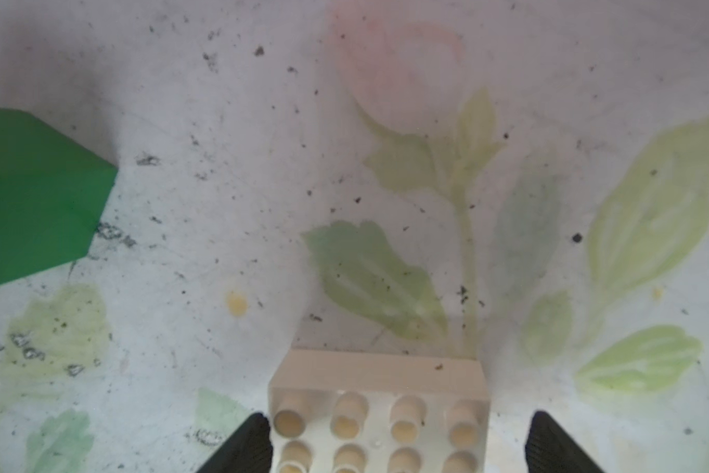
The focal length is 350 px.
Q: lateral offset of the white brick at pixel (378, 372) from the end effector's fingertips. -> 0.7 cm left, approximately.
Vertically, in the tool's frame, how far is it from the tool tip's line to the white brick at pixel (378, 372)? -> It's 0.4 cm up.
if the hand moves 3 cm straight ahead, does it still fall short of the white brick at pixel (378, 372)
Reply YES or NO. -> NO
